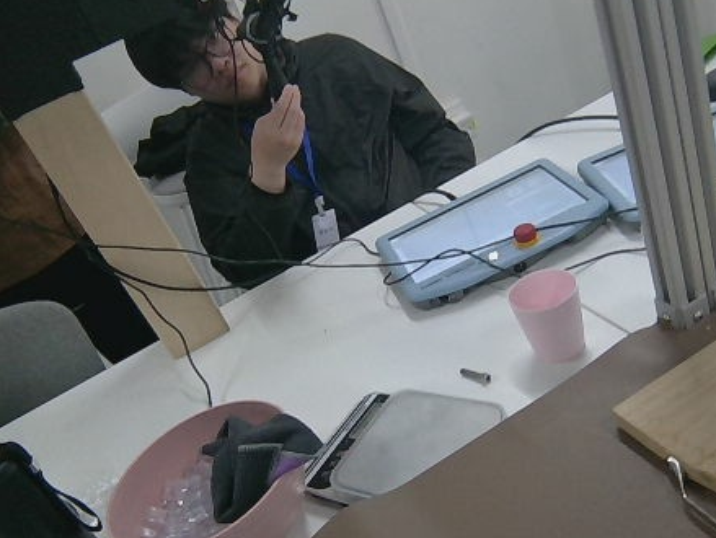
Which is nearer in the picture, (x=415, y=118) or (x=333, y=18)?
(x=415, y=118)

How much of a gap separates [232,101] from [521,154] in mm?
574

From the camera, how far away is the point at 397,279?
1063mm

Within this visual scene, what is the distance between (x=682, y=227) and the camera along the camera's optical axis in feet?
1.91

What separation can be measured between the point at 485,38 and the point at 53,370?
6.349 feet

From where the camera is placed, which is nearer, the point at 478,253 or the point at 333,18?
the point at 478,253

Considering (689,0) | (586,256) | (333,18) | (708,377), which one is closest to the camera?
(689,0)

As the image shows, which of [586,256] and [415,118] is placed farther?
[415,118]

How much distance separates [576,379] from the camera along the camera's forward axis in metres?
0.62

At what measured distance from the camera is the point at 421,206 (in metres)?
1.29

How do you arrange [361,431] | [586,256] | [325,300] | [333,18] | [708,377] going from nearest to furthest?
1. [708,377]
2. [361,431]
3. [586,256]
4. [325,300]
5. [333,18]

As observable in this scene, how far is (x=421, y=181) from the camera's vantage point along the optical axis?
1652 millimetres

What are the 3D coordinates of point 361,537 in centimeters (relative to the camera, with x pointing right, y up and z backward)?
(0.2, -20.6, -57.1)

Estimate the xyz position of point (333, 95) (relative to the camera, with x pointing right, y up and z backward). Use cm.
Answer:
(-4.7, 34.6, -155.0)

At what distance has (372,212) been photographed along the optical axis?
61.03 inches

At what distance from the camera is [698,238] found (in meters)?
0.59

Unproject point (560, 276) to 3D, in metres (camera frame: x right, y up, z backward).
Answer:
(0.217, -0.008, -0.804)

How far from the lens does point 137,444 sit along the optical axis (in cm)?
100.3

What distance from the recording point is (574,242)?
0.99 meters

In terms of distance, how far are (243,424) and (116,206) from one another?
434mm

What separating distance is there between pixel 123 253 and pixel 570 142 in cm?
72.3

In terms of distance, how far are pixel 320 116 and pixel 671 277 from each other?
104.0 cm

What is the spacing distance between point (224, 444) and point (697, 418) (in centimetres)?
42.7
